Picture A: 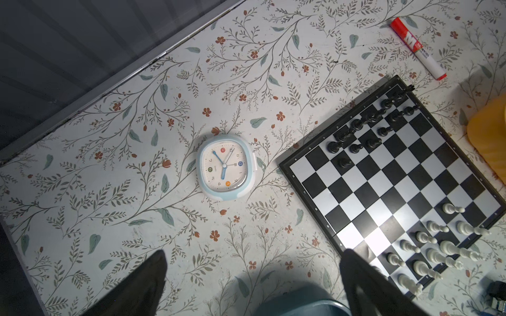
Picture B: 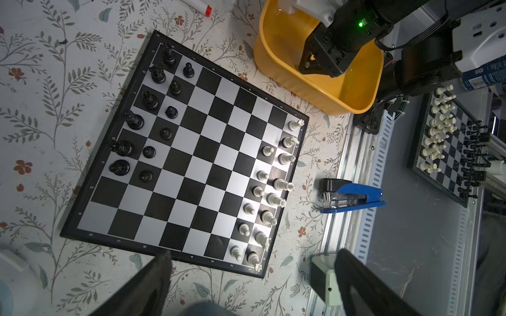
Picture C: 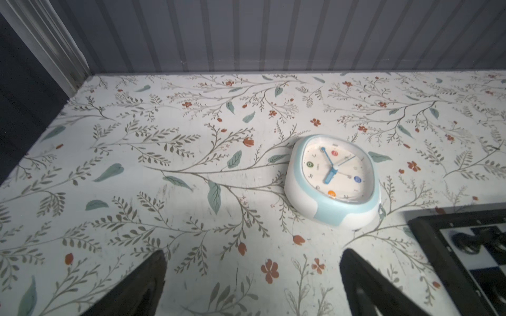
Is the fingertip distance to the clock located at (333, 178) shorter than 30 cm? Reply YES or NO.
YES

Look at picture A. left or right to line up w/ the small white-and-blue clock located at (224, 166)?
left

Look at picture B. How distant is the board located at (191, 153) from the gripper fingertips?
Something like 20.4 cm.

